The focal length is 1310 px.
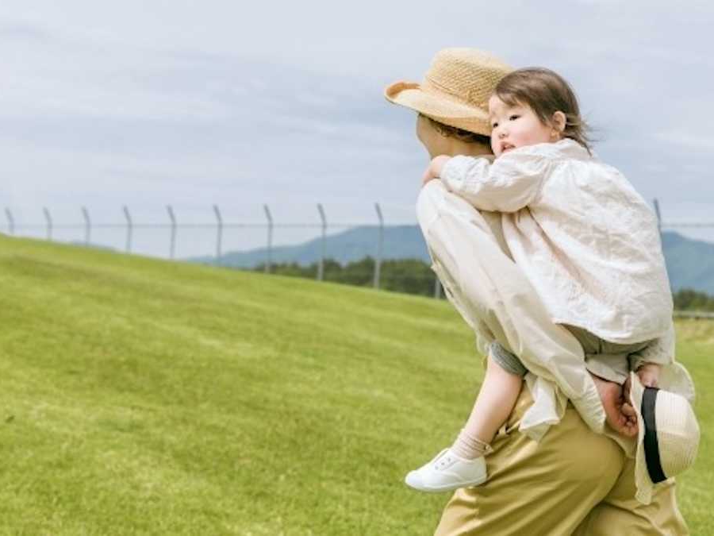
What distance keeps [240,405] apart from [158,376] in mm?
1260

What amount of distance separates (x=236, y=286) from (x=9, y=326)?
38.6 feet

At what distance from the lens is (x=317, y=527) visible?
760 centimetres

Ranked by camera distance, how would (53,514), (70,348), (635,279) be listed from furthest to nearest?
(70,348), (53,514), (635,279)

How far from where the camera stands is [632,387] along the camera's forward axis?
10.7 feet

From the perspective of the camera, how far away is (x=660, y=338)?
3361 mm

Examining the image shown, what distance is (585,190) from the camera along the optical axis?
324 centimetres

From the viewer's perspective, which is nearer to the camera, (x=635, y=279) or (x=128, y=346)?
(x=635, y=279)

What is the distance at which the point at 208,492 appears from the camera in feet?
26.6

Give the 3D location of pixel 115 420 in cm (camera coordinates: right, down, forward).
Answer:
(-183, 116, 997)

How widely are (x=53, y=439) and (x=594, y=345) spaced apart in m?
6.49

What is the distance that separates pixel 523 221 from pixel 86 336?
11.4 m

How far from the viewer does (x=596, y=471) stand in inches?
129

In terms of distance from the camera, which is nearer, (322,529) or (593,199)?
(593,199)

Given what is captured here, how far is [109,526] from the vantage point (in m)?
7.19

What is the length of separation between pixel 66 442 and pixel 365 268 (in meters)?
31.2

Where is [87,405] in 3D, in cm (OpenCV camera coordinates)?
(-215, 110, 1053)

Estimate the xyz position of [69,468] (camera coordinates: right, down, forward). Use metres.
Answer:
(-1.83, 1.27, 8.39)

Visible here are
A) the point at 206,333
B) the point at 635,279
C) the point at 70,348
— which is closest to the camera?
the point at 635,279

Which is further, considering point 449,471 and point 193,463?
point 193,463

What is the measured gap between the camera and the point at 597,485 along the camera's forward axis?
10.8ft

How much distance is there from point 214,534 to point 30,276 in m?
13.7

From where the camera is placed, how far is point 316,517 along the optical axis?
7.82m
